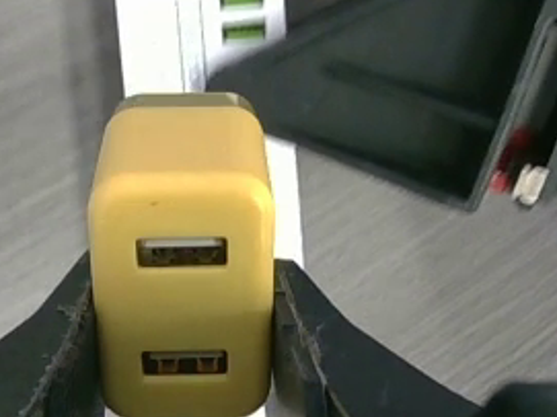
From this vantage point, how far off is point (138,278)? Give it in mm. Point (138,278) sits about 112 mm away.
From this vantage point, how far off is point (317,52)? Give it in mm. Point (317,52) sits about 219 mm away.
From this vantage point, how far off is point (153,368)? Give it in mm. Point (153,368) sits about 93 mm away.
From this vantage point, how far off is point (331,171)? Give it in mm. Point (331,171) sits about 299 mm away.
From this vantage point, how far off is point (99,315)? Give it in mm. Point (99,315) sits about 115 mm away.
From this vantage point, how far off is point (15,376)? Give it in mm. Point (15,376) sits about 85 mm away.
